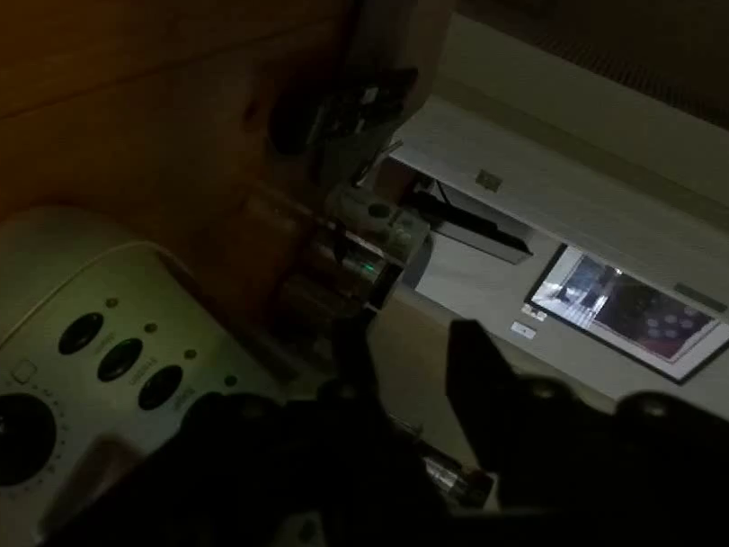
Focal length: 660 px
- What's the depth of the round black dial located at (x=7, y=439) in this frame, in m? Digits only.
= 0.179
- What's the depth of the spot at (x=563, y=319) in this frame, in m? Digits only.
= 2.950
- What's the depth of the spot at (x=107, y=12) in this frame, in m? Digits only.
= 0.224
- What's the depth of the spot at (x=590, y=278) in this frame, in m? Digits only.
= 2.884
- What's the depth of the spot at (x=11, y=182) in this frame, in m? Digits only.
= 0.222
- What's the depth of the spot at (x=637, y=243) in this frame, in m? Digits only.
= 1.638
